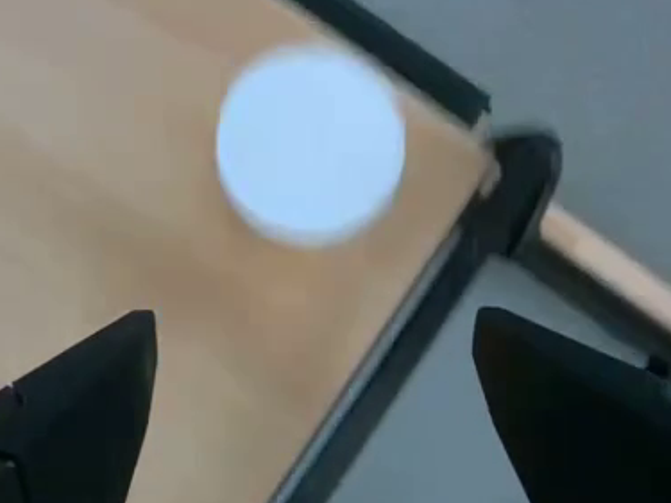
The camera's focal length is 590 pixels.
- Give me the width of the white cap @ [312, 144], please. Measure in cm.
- Edge to edge, the white cap @ [312, 144] spans 4.4 cm.
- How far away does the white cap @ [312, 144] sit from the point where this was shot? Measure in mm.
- Along the camera's viewing axis, the white cap @ [312, 144] is 136 mm out.
